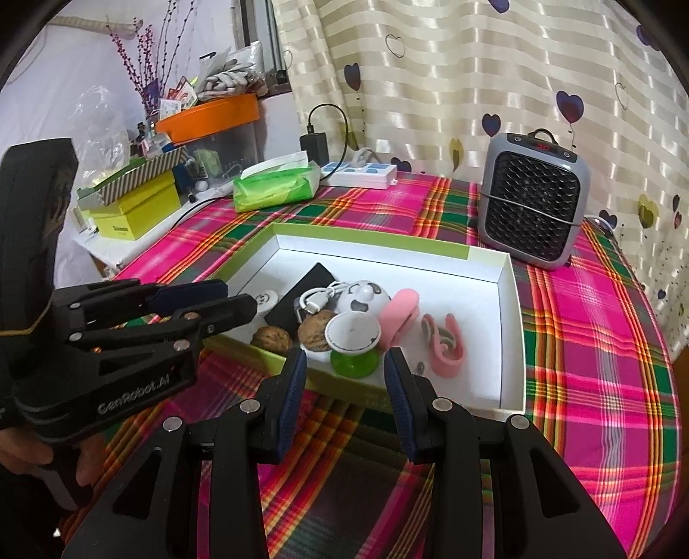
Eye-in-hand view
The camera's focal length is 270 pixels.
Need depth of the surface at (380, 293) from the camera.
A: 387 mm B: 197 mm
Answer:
B
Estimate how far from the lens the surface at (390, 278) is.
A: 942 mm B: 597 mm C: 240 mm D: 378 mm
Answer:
C
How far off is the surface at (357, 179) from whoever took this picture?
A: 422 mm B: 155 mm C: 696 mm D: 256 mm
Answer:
A
